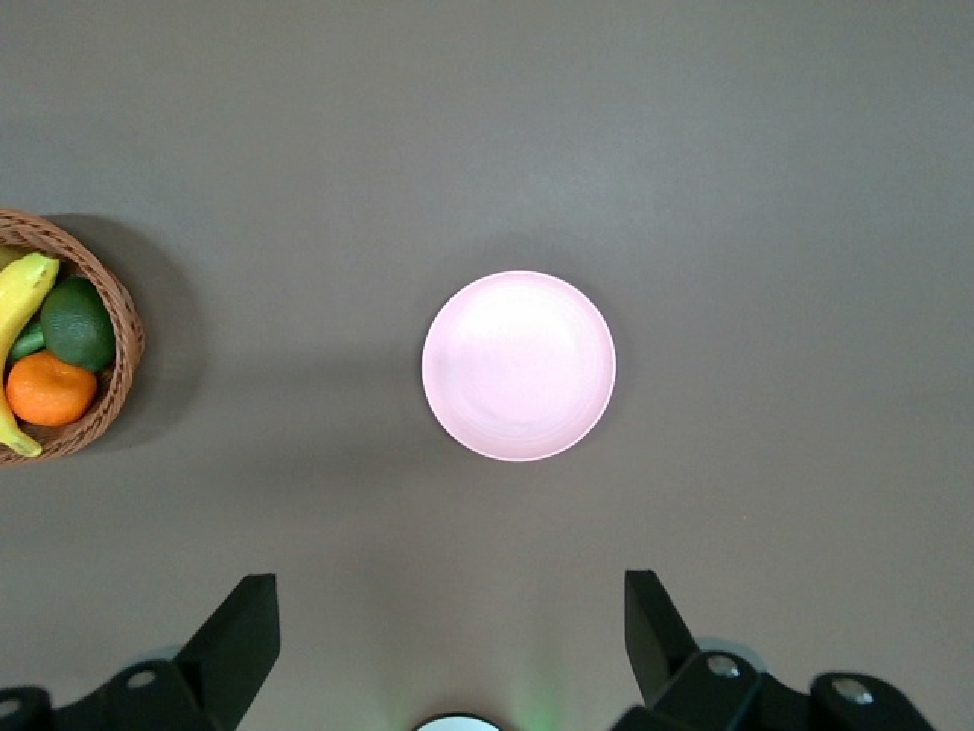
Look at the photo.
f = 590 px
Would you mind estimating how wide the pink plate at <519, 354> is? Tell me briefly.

Something like 0.195 meters.

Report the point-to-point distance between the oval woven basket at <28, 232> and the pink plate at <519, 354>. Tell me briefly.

Around 0.474 meters, point to point.

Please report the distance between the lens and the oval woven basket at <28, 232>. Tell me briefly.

Estimated at 0.536 meters.

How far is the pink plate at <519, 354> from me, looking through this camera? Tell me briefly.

Maybe 0.609 meters.

